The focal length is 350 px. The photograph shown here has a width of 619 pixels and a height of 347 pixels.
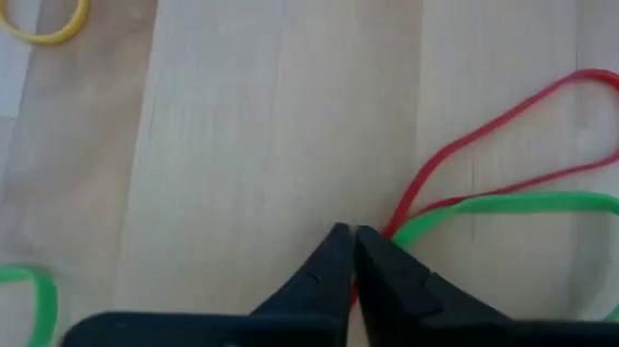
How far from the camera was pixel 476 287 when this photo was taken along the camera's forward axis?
0.107 m

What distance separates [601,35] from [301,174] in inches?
4.27

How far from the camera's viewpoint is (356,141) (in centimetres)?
11.8

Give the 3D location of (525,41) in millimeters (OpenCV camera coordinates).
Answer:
(72, -44, 118)

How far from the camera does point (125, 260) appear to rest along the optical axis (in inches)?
4.68

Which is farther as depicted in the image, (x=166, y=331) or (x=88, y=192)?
(x=88, y=192)

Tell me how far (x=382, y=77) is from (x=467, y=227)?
0.185ft

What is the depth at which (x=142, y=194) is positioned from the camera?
4.81 inches

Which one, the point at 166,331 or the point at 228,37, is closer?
the point at 166,331

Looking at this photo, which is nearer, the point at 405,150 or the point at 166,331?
the point at 166,331

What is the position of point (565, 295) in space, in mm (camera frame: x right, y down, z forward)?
(78, 37, 105)

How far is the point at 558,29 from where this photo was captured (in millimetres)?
117

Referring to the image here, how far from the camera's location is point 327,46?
12.4 cm

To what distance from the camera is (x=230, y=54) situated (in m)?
0.127

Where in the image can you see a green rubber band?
(523, 204)

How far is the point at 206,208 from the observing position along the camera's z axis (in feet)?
0.390

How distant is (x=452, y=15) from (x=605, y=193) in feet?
0.246

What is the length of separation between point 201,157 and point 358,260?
65mm

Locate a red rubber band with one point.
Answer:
(523, 124)
